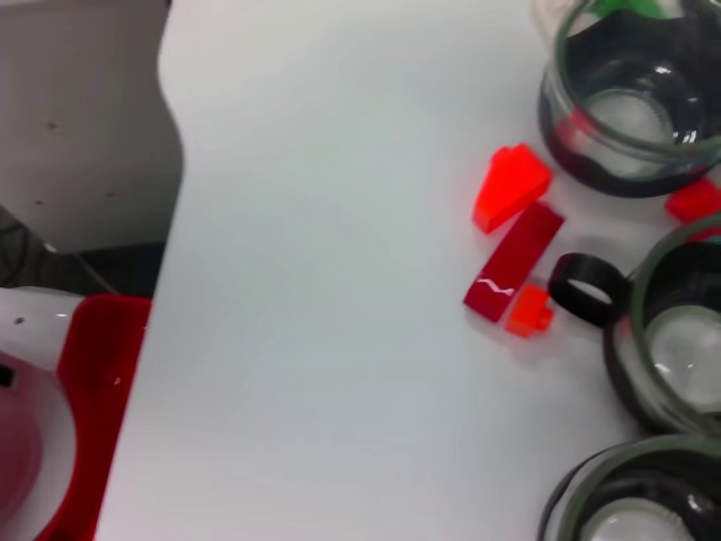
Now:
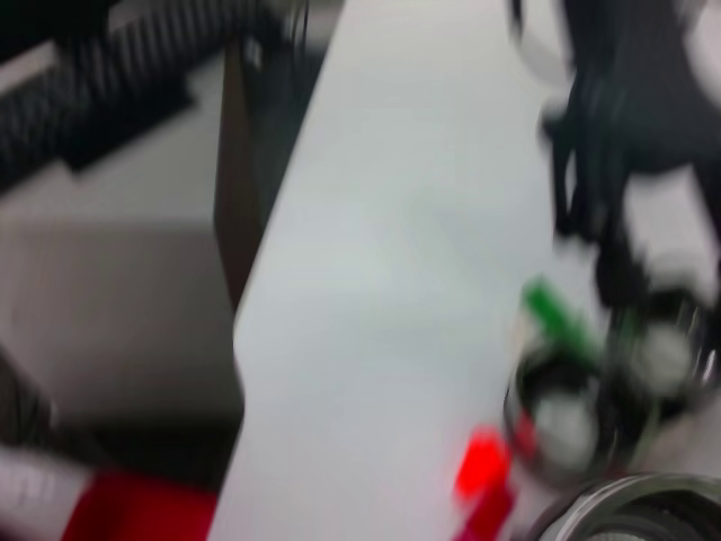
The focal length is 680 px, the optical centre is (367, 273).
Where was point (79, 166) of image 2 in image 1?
out of view
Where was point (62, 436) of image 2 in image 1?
[64, 276]
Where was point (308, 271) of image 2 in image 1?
out of view
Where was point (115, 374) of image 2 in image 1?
[98, 201]
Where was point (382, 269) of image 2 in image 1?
out of view
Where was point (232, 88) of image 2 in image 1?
out of view
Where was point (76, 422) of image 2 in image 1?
[74, 259]
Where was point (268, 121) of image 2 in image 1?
out of view
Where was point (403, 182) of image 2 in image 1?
out of view
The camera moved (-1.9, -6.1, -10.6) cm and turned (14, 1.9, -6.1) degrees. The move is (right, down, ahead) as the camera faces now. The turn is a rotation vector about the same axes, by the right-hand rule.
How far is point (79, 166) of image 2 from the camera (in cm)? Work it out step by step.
Same point in image 1: out of view, so can't triangulate
Depth by eye ≈ 76.1 cm
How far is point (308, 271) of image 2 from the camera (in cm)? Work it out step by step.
Same point in image 1: out of view, so can't triangulate
Depth by eye ≈ 44.6 cm
